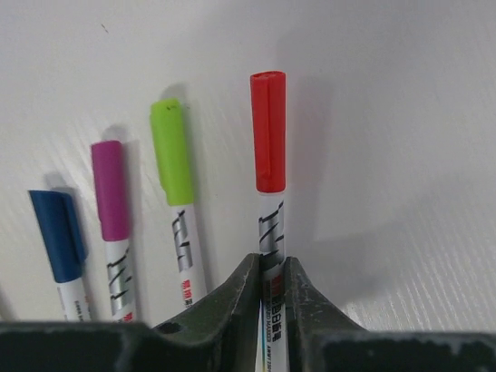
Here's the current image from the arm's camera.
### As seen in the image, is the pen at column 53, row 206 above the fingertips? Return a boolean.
True.

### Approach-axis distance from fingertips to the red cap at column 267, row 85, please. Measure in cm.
3.0 cm.

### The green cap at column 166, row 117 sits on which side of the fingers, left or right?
Left.

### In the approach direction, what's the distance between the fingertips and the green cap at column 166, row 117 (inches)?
1.5 in.

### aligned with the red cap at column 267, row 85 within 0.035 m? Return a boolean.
False

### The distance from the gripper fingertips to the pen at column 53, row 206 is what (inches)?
4.2 in.

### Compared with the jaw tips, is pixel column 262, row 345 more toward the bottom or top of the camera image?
Bottom.

